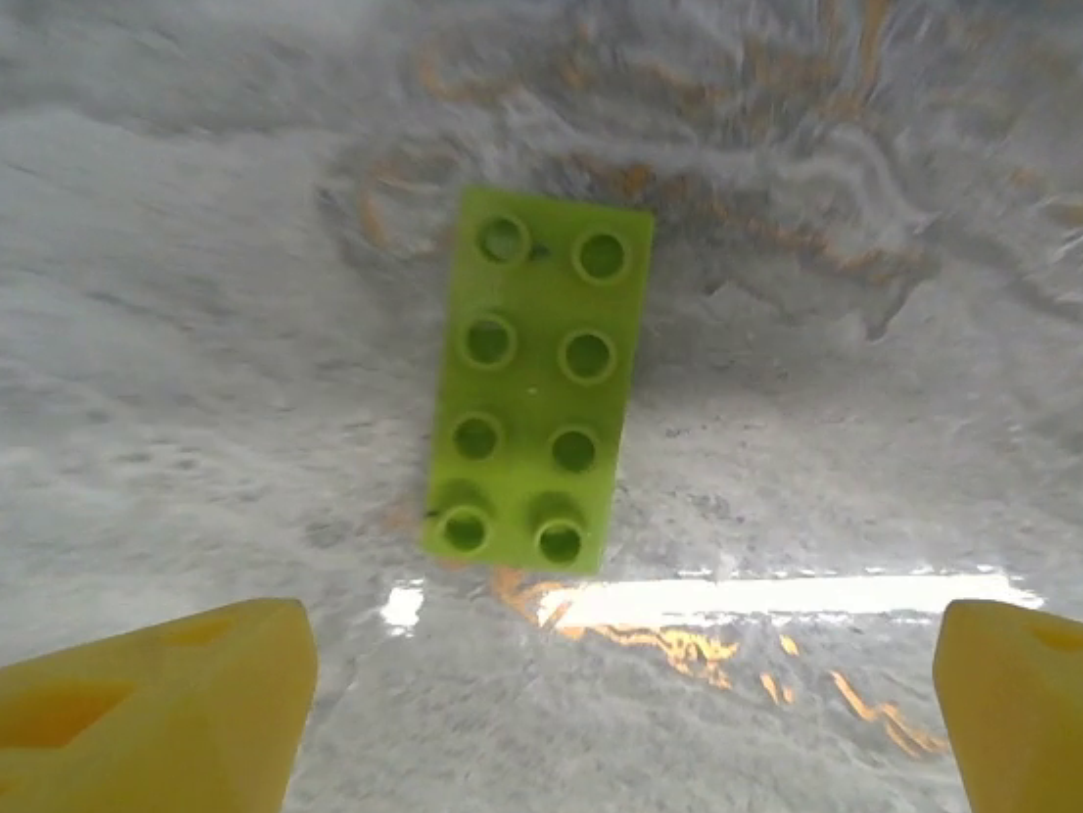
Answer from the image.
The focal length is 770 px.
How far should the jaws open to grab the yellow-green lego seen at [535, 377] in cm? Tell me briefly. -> Around 3.1 centimetres, I'd say.
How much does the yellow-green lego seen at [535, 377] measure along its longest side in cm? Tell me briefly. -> I'd say 6.1 centimetres.
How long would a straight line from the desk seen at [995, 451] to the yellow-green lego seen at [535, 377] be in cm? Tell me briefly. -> Roughly 8.7 centimetres.
